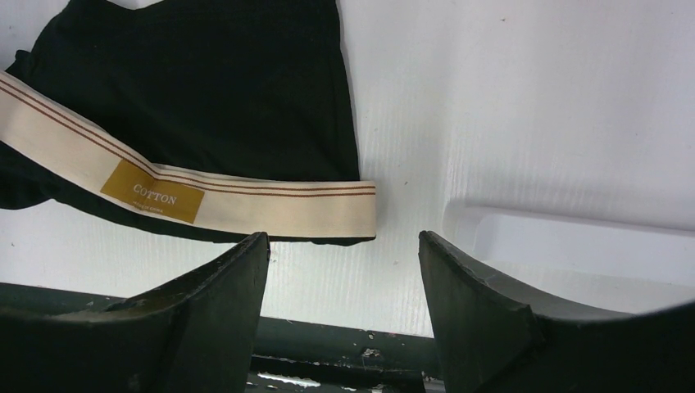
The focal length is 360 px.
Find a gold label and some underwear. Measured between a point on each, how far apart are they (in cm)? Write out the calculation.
Gold label: at (160, 196), depth: about 22.1 cm
Underwear: at (177, 128), depth: about 23.5 cm
Difference in the image plane: about 4.6 cm
Depth difference = 23.5 - 22.1 = 1.4 cm
Straight-line distance = sqrt(difference in the image plane^2 + depth difference^2) = sqrt(4.6^2 + 1.4^2) = 4.8 cm
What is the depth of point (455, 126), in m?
0.216
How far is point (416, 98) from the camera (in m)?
0.216
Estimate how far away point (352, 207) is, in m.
0.217
